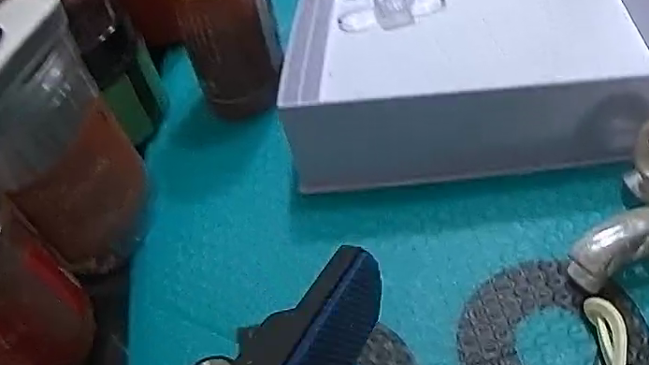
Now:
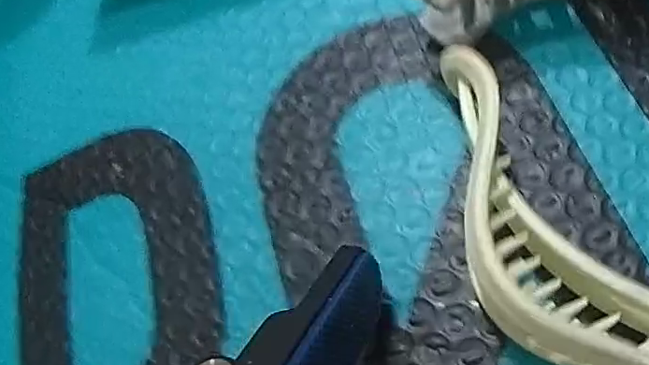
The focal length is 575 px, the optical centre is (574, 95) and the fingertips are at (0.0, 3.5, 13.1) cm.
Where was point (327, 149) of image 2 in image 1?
[508, 347]
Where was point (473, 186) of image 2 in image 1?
out of view
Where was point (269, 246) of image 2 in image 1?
out of view
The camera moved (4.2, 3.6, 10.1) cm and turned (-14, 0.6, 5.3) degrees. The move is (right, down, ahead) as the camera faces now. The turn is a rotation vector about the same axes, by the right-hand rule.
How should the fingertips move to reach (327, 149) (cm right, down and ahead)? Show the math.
Match in image 1: (508, 347)
Lens distortion: large, but it has little effect on this depth
Without the rotation = (508, 347) rotated by (14, -0.6, -5.3) degrees = (523, 198)
Disparity in x = 523 − 327 = 196 px
Pixels from centre = 523 − 574 = -51 px
Depth = (focal length × move right − pixels from centre × move ahead) / disparity = (575 × 4.2 − (-51) × 10.1) / 196 = (2415 − (-515.1)) / 196 = 2930.1 / 196 = 14.9 cm
Right of the camera ≈ -6.9 cm
Down from the camera ≈ 1.5 cm
From the fingertips = (right, down, depth) − fingertips = (-6.9, 1.5, 14.9) − (0.0, 3.5, 13.1) = (-6.9, -2.0, 1.8) cm
Between the fingers? no
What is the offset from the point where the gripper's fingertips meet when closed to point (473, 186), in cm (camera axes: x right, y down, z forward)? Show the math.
Match in image 1: out of view, so can't triangulate
Depth ≈ 11.9 cm
Right of the camera = (x − centre x) × depth / focal length = (473 − 574) × 11.9 / 575 = -2.1 cm
Down from the camera = (y − centre y) × depth / focal length = (186 − 95) × 11.9 / 575 = 1.9 cm
From the fingertips = (right, down, depth) − fingertips = (-2.1, 1.9, 11.9) − (0.0, 3.5, 13.1) = (-2.1, -1.6, -1.2) cm
Between the fingers? maybe
